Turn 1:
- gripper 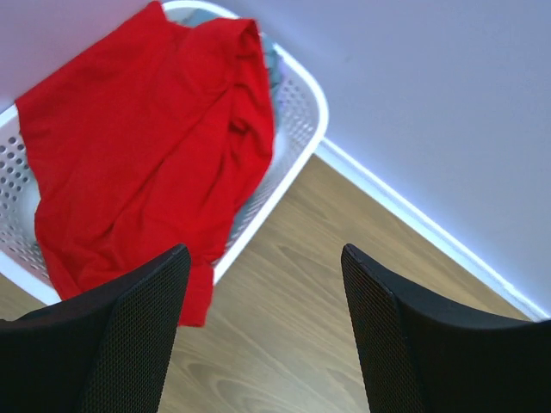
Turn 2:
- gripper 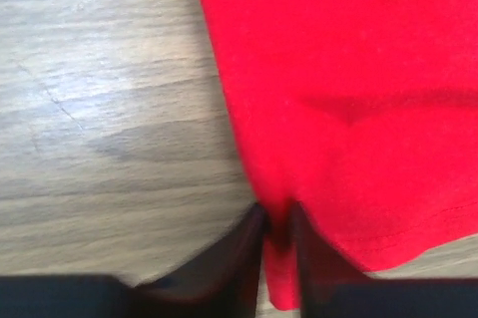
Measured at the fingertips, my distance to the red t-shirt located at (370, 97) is 5.5 centimeters.
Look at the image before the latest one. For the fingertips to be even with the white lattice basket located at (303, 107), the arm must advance 27.8 centimeters.
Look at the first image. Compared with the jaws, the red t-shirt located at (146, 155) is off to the left.
